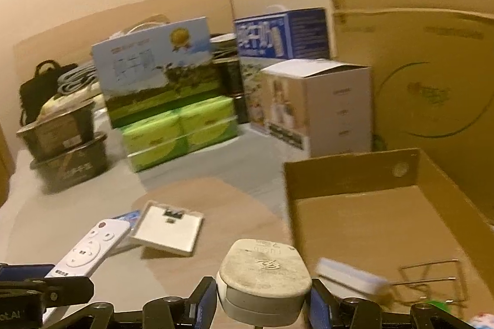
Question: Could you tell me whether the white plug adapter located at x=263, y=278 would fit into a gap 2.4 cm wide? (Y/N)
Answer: N

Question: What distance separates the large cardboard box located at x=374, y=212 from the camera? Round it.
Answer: 43 cm

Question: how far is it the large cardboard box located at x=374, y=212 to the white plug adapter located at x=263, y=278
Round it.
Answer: 34 cm

